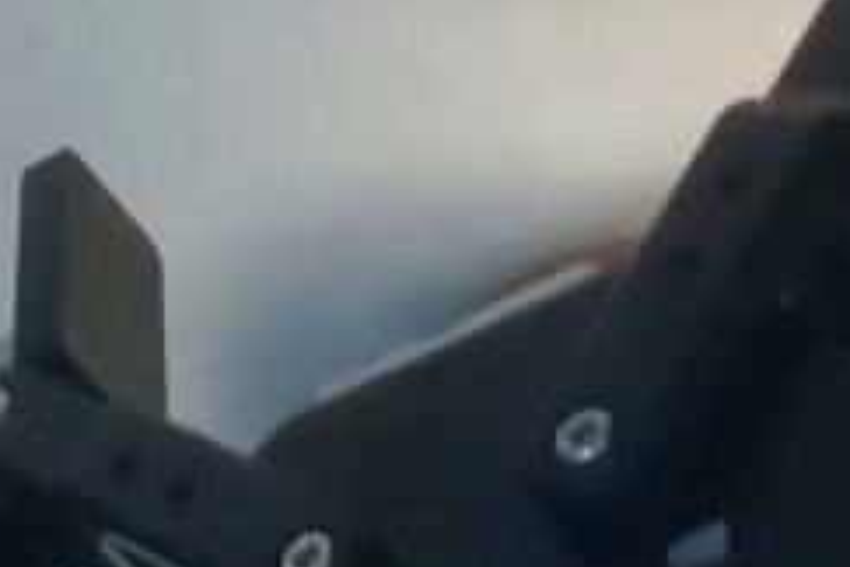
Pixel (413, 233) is 0.0 centimeters above the table.
